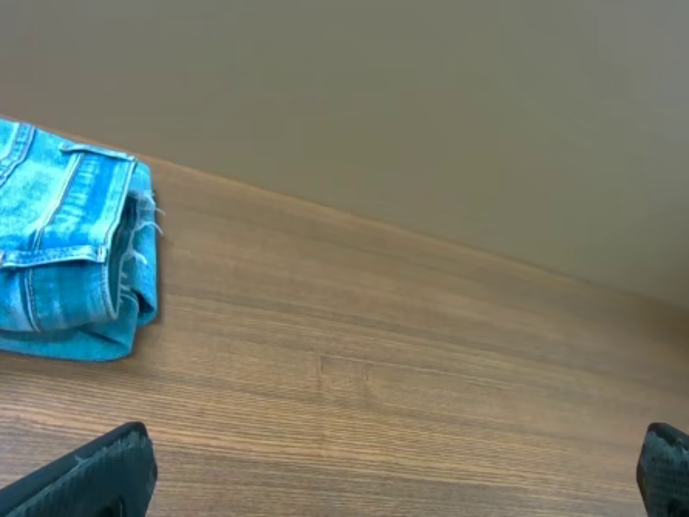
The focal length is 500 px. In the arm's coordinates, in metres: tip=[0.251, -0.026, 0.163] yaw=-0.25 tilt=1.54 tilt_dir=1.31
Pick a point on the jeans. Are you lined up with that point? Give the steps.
Jeans: pixel (31, 213)
Where the gripper would land if lowered vertically: below the image
Offset right in the image ≈ -0.194 m
Offset up in the image ≈ 0.213 m
Image right, in the arm's axes = (cos(yaw), sin(yaw)) = (cos(-0.25), sin(-0.25)) = (0.969, -0.247)
Image up, in the arm's axes = (-sin(yaw), cos(yaw)) = (0.247, 0.969)
Move = offset right * image right + offset up * image up = -0.194 * (0.969, -0.247) + 0.213 * (0.247, 0.969) = (-0.135, 0.254) m
Target = tip + move = (0.251, -0.026) + (-0.135, 0.254) = (0.116, 0.228) m
Length of the move = sqrt((-0.135)^2 + 0.254^2) = 0.288 m
Lined up (within 0.02 m)? 0.288 >= 0.02, so no
